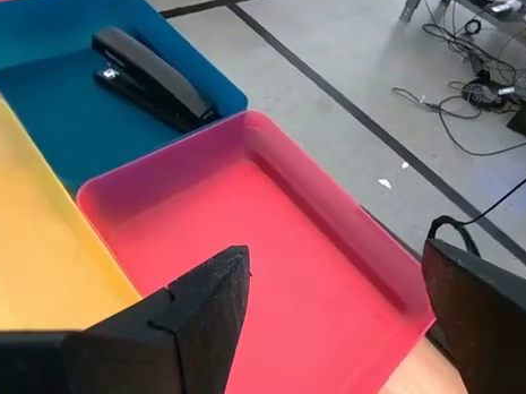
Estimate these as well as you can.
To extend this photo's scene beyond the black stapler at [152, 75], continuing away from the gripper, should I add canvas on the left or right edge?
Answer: Left.
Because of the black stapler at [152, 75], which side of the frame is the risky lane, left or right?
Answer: Left.
